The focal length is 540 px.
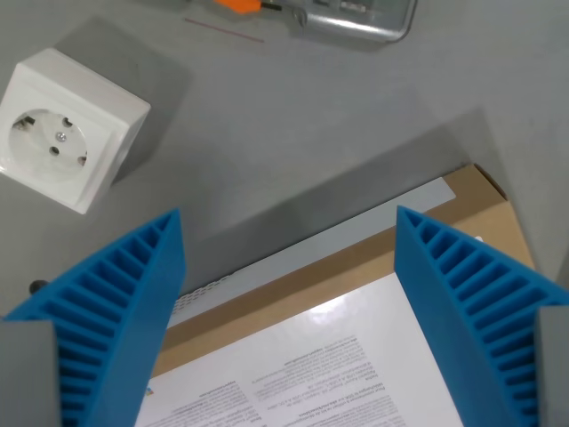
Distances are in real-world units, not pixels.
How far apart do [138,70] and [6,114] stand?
75 mm

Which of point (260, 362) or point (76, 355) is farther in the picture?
point (260, 362)

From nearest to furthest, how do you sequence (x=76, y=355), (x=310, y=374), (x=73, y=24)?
(x=76, y=355) → (x=73, y=24) → (x=310, y=374)

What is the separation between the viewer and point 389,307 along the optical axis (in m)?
0.310

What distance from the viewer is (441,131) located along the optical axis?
1.081 feet

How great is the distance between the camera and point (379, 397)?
339 millimetres

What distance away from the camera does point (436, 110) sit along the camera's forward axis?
12.76 inches

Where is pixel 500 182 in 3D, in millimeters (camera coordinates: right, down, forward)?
(135, -23, 344)

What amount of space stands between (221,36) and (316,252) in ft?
0.457

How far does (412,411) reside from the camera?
1.130ft

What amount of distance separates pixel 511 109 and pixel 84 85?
0.245 m

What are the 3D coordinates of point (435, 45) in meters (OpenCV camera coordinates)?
(0.084, -0.099, 0.308)

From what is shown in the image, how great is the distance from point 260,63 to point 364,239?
120 mm

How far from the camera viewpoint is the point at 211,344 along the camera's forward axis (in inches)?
12.74

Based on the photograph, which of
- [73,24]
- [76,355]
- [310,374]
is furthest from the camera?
[310,374]

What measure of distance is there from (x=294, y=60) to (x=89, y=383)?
25.2 cm

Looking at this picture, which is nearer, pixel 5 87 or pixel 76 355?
pixel 76 355

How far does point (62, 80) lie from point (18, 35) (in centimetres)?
5.3

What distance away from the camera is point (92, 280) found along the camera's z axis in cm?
11.1

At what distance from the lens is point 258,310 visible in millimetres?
315

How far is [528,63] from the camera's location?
0.312 meters

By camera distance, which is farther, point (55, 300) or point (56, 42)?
point (56, 42)

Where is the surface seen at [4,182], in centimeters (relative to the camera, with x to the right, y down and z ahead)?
(-17.9, -2.3, 34.3)
